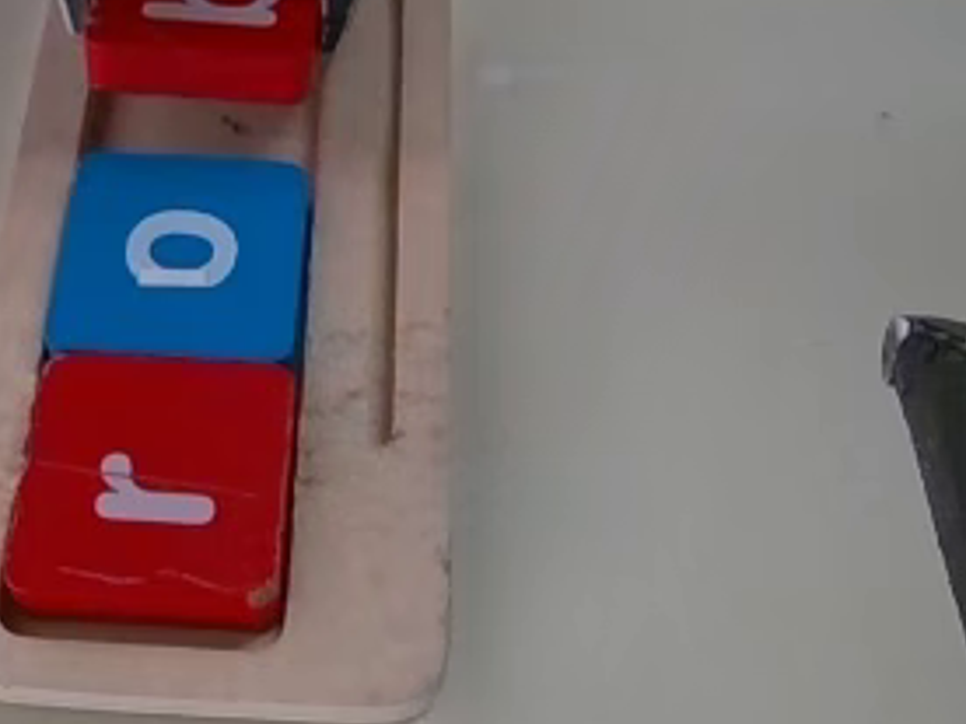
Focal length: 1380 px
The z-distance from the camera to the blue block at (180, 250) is 177 millimeters.
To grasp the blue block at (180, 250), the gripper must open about 32 millimeters.
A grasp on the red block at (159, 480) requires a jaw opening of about 31 millimeters.
